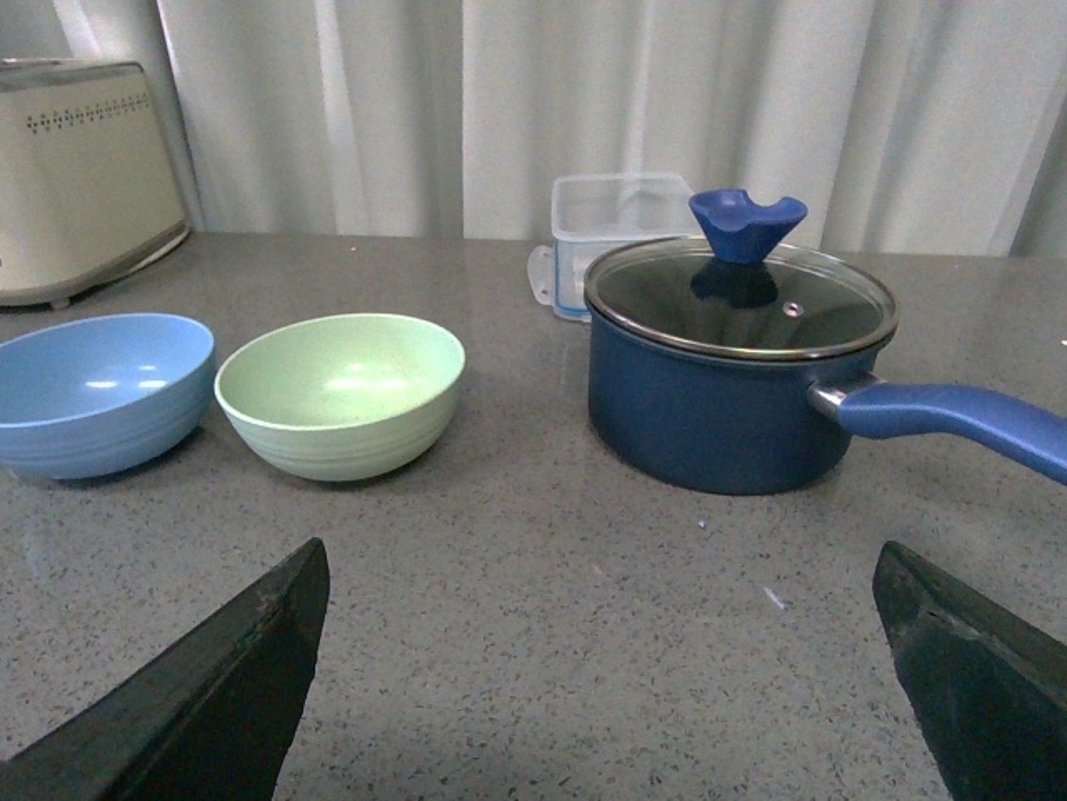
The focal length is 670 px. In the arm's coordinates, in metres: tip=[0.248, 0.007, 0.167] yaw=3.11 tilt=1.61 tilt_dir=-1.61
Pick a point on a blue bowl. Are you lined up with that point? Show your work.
Blue bowl: pixel (102, 392)
Going straight down, the gripper lands: below the picture
Error right in the picture ≈ -0.284 m
Error up in the picture ≈ 0.294 m
Picture right, in the arm's axes = (cos(yaw), sin(yaw)) = (cos(3.11), sin(3.11)) = (-1.000, 0.032)
Picture up, in the arm's axes = (-sin(yaw), cos(yaw)) = (-0.032, -1.000)
Move = error right · picture right + error up · picture up = -0.284 · (-1.000, 0.032) + 0.294 · (-0.032, -1.000) = (0.275, -0.303) m
New position = tip + move = (0.248, 0.007) + (0.275, -0.303) = (0.523, -0.296) m
Length of the move = √(0.275² + (-0.303)²) = 0.409 m
Lined up (within 0.02 m)? 0.409 ≥ 0.02, so no
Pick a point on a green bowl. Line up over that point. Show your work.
Green bowl: pixel (339, 399)
Going straight down, the gripper lands: below the picture
Error right in the picture ≈ -0.134 m
Error up in the picture ≈ 0.294 m
Picture right, in the arm's axes = (cos(yaw), sin(yaw)) = (cos(3.11), sin(3.11)) = (-1.000, 0.032)
Picture up, in the arm's axes = (-sin(yaw), cos(yaw)) = (-0.032, -1.000)
Move = error right · picture right + error up · picture up = -0.134 · (-1.000, 0.032) + 0.294 · (-0.032, -1.000) = (0.125, -0.298) m
New position = tip + move = (0.248, 0.007) + (0.125, -0.298) = (0.373, -0.291) m
Length of the move = √(0.125² + (-0.298)²) = 0.323 m
Lined up before moving (within 0.02 m)? 0.323 ≥ 0.02, so no
